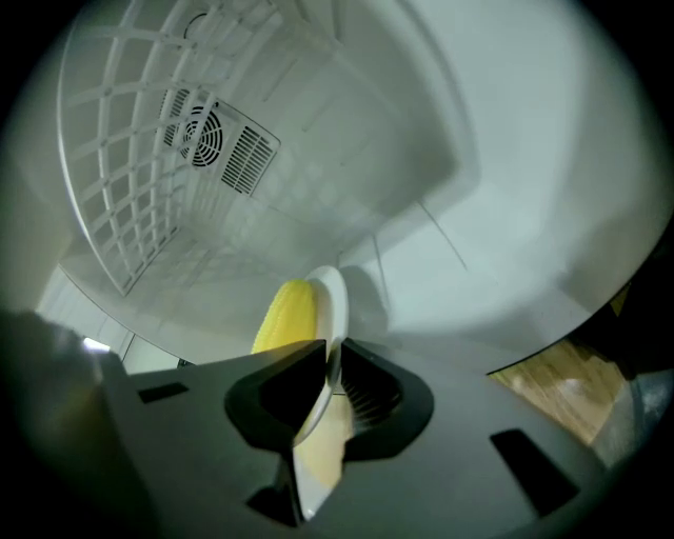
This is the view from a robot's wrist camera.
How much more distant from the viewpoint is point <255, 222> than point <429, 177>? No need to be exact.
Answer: 88 mm
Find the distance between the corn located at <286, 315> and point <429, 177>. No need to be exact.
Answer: 209 mm
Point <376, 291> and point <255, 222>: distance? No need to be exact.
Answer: 218 mm
